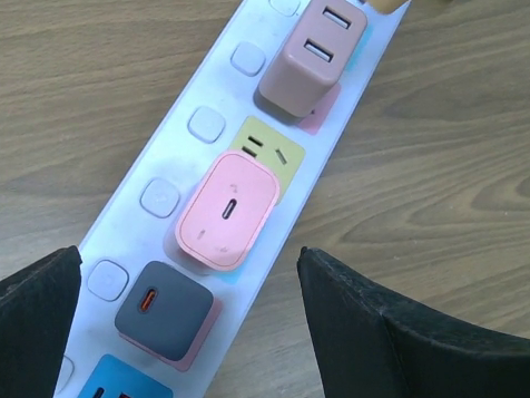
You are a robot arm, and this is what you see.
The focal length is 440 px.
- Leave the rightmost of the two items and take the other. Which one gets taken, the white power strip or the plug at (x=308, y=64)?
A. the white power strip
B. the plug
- A
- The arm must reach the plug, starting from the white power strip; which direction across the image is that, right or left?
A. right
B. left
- A
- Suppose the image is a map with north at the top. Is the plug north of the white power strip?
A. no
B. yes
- B
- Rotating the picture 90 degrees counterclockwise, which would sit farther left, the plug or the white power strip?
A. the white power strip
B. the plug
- B
